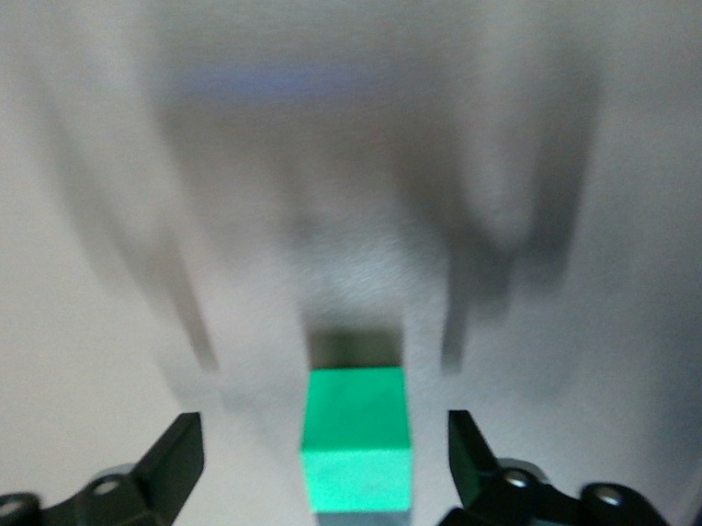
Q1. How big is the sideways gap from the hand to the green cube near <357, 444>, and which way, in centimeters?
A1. 1.1 cm to the right

